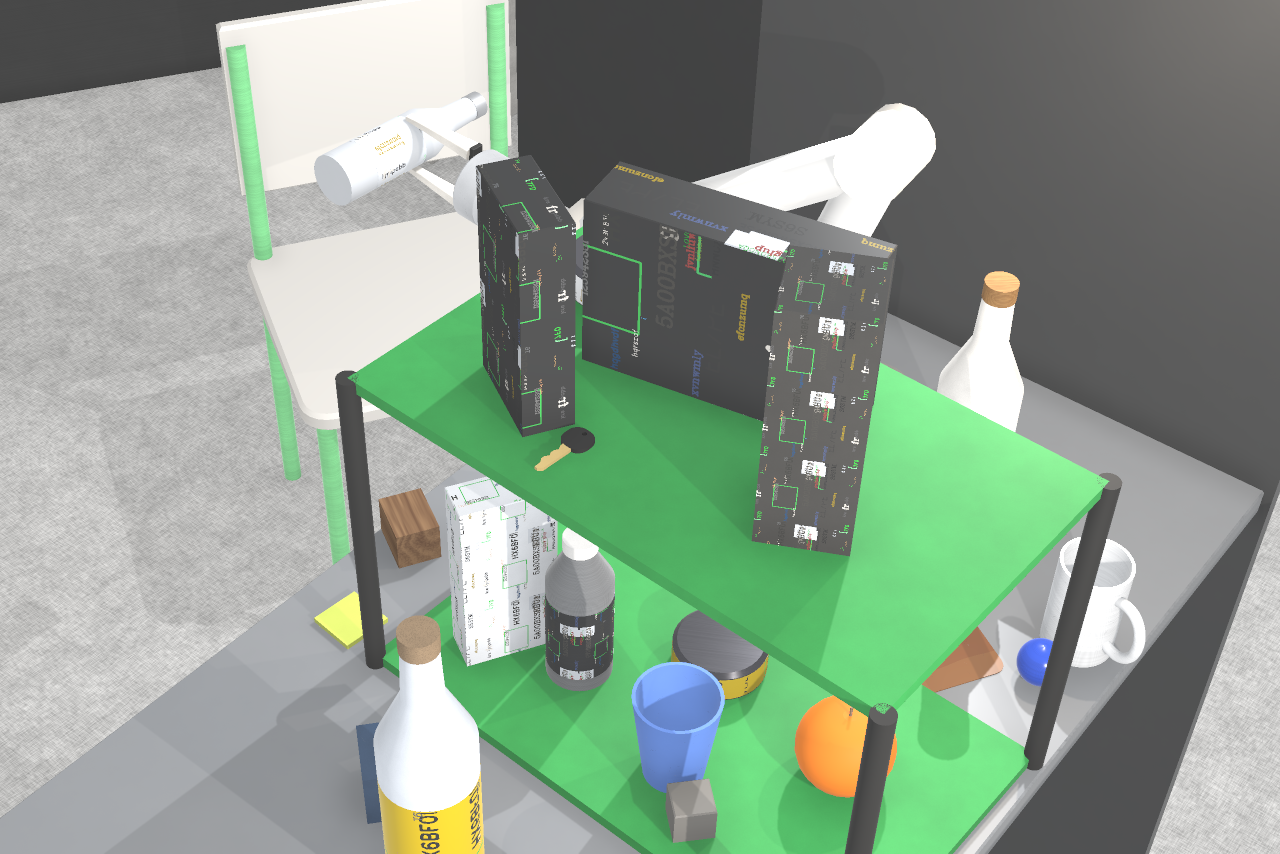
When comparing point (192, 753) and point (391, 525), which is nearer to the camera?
point (192, 753)

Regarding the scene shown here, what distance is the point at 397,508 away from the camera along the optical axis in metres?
1.696

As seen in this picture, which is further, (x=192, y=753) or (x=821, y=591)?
(x=192, y=753)

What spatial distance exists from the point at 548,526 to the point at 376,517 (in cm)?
152.6

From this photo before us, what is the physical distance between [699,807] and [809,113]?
0.814m

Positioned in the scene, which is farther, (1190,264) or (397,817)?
(1190,264)

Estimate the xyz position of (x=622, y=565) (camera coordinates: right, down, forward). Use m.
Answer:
(-0.016, 0.129, 1.690)

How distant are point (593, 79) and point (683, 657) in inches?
56.03

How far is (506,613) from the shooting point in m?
1.567

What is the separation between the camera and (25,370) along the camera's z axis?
10.681 feet

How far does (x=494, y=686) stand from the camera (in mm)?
1576

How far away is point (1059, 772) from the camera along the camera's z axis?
2224mm

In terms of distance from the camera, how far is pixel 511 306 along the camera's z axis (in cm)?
128.4

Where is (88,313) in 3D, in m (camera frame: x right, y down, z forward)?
(-1.031, -0.212, 3.384)

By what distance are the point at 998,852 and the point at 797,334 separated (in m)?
1.436

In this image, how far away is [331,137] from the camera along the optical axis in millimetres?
2678

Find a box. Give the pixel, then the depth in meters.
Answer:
(497, 569), 1.527 meters

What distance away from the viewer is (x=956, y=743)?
154.3cm
